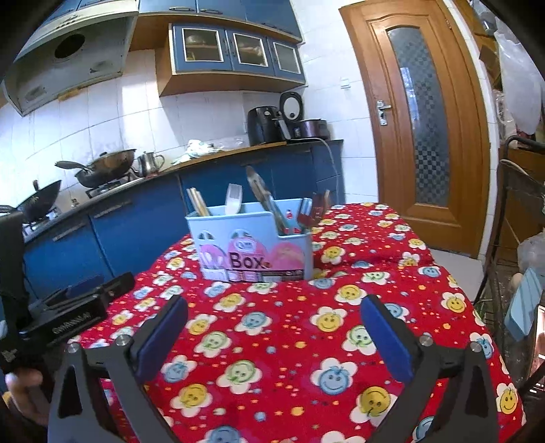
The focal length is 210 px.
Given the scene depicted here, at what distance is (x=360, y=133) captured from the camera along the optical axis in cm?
130.1

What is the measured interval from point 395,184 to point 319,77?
1.027 m

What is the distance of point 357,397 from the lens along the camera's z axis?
0.120 m

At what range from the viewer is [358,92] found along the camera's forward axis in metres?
1.147

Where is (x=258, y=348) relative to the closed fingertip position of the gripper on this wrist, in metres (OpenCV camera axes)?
(-0.016, 0.080, 0.066)

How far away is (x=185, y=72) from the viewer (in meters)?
0.769

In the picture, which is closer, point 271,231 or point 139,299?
point 271,231

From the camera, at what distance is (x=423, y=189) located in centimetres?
112.1

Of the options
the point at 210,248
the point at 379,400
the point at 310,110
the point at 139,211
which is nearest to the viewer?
the point at 379,400

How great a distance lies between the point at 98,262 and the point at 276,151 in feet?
3.185

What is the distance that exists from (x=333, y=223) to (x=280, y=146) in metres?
0.725

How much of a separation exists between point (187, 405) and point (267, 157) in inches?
40.75

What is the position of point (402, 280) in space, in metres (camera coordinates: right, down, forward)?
(0.173, 0.059, 0.236)

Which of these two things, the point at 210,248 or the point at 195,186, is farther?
the point at 195,186

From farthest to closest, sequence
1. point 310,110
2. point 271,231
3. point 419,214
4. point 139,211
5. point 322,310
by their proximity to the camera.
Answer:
point 310,110, point 419,214, point 139,211, point 271,231, point 322,310

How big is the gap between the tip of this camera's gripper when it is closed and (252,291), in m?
0.172

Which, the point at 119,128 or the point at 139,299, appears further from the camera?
the point at 119,128

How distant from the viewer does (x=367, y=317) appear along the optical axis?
96 millimetres

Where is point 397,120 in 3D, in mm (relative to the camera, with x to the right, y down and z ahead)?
(815, -759, 1035)

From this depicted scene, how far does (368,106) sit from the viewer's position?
44.78 inches

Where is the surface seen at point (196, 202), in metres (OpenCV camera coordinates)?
(-0.136, -0.060, 0.346)

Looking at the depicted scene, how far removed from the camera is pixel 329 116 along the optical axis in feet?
4.619

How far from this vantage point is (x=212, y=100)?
3.944ft

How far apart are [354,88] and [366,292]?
5.044 ft

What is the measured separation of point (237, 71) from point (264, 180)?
742 mm

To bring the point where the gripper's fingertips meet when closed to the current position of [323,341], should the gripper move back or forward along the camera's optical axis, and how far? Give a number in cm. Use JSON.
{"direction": "forward", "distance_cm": 5.8}

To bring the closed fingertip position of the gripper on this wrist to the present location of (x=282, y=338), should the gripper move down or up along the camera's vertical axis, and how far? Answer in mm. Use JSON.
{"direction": "down", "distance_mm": 71}
